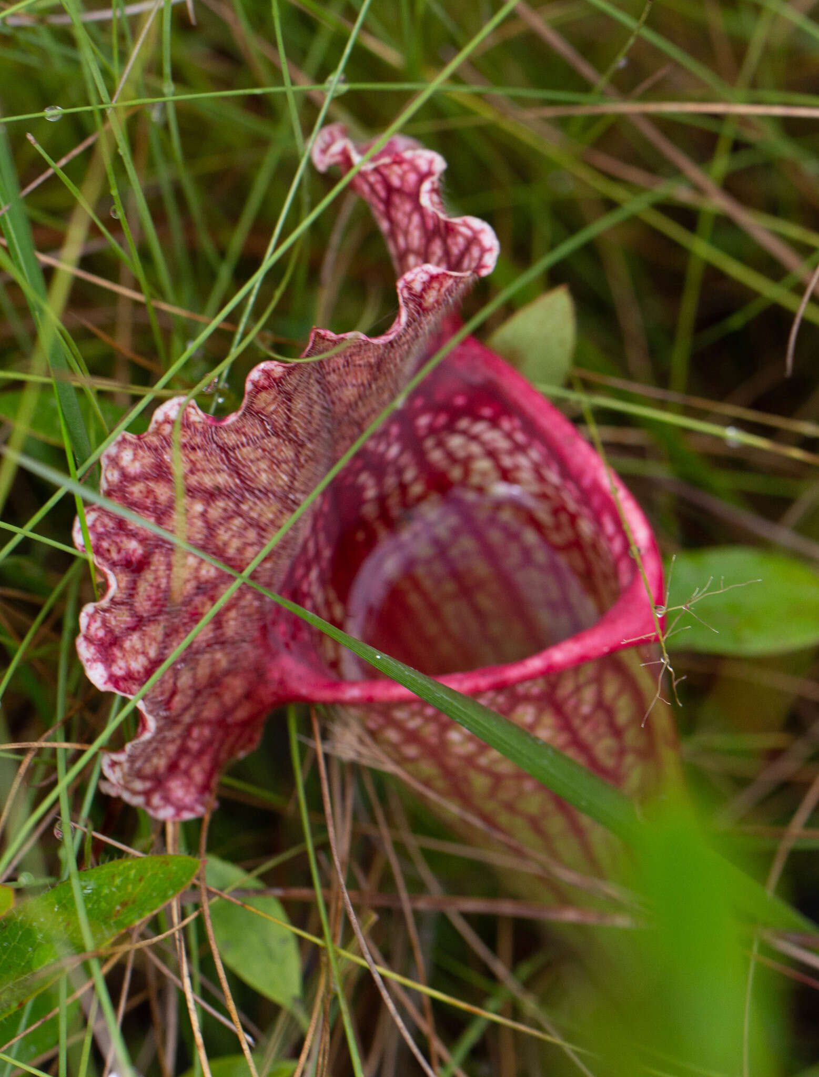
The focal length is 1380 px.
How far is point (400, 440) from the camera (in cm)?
19.4
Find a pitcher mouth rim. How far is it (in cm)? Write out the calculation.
Position in the image: (611, 621)
Edge pixels: (488, 689), (595, 454)
Size in the image = √((595 − 488)² + (689 − 454)²) = 258 px
Actual size ≈ 3.2 cm
Depth = focal length × actual size / size in the image = 1380 × 3.2 / 258 = 17.1 cm
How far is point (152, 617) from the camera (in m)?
0.158
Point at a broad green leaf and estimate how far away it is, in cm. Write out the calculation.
Position in the image: (254, 937)
Edge pixels: (211, 856), (291, 1005)
Size in the image = √((291 − 211)² + (1005 − 856)²) = 169 px
Actual size ≈ 2.3 cm
Depth = focal length × actual size / size in the image = 1380 × 2.3 / 169 = 18.8 cm
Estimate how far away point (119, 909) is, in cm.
15.6
